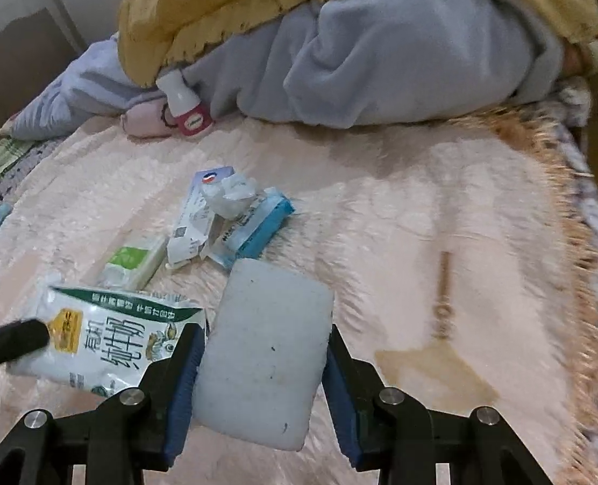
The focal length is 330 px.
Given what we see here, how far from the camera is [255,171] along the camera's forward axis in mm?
347

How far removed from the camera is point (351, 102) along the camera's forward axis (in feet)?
0.854

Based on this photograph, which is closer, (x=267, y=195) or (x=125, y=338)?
(x=125, y=338)

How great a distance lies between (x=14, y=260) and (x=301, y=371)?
1.864 ft

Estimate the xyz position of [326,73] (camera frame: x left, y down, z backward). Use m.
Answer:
(-0.026, -0.141, -0.253)

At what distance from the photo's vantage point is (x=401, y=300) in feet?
0.647

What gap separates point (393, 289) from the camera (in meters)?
0.205

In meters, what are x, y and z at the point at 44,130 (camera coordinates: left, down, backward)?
(0.865, -0.403, -0.855)

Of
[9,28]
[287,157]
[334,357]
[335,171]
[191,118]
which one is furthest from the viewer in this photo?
[9,28]

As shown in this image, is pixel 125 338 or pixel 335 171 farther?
pixel 335 171

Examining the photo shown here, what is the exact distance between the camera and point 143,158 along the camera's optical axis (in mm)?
474

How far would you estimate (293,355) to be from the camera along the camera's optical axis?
0.097m

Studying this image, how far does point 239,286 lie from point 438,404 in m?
0.120

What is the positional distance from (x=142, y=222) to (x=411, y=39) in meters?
0.325

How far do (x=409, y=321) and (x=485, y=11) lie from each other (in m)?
0.260

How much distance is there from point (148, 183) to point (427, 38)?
0.379m

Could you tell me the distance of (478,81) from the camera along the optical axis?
225mm

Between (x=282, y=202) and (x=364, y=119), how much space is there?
10.5 centimetres

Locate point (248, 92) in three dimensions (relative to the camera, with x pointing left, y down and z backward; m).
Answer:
(0.057, -0.183, -0.371)

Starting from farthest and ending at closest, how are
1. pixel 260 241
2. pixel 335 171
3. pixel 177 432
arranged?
pixel 335 171, pixel 260 241, pixel 177 432

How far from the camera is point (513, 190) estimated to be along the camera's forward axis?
20.3cm

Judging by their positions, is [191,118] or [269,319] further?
[191,118]

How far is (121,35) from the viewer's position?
1.363 feet
